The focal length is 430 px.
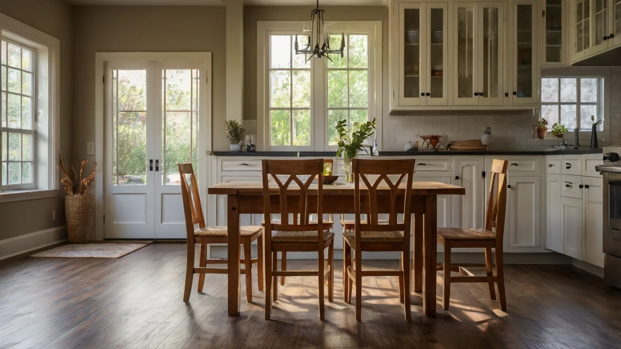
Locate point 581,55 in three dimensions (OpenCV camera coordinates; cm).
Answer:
(270, -119, 427)

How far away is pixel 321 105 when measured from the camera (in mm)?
4949

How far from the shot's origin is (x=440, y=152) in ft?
13.7

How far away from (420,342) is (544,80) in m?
3.75

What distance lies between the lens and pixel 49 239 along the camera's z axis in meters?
4.73

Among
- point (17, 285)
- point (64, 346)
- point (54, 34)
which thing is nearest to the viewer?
point (64, 346)

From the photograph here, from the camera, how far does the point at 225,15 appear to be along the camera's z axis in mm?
5152

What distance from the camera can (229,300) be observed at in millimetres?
2594

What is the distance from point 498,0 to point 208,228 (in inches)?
146

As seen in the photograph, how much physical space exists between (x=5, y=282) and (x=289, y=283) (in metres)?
2.19

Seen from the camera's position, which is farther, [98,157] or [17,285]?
[98,157]

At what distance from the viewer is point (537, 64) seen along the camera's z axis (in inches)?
175

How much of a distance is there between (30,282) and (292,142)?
286 cm

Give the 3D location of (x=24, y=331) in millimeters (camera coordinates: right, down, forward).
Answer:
(-1531, 841, 2285)

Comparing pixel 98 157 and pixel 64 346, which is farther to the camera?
pixel 98 157

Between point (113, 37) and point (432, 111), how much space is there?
12.8 ft

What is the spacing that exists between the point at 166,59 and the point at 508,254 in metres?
4.36

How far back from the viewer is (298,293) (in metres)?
3.06

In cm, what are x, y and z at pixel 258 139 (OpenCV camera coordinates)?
(-60, -40, 496)

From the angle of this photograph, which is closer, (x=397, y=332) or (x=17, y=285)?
(x=397, y=332)

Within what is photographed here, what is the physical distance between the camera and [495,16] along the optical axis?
4.44 m

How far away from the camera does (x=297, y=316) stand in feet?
8.49

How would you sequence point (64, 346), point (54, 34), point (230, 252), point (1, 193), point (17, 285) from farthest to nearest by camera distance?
point (54, 34) > point (1, 193) > point (17, 285) > point (230, 252) > point (64, 346)
